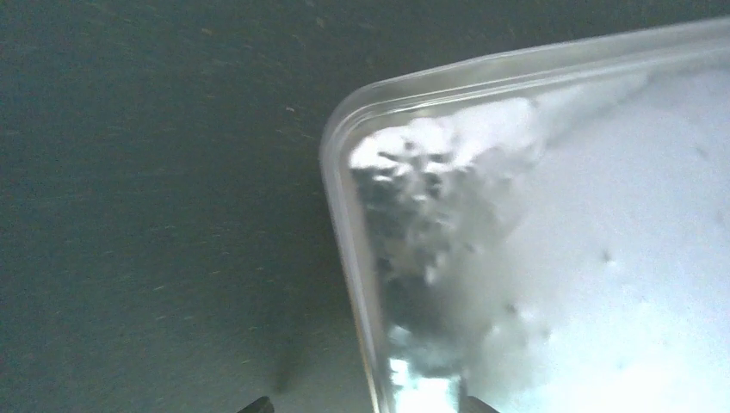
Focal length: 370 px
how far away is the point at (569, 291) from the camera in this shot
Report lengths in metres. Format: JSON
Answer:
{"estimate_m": 0.118}
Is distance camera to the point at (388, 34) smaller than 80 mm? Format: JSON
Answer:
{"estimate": false}
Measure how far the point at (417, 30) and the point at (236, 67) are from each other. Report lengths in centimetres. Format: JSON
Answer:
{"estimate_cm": 6.0}
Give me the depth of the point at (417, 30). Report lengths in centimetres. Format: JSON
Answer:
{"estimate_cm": 12.1}
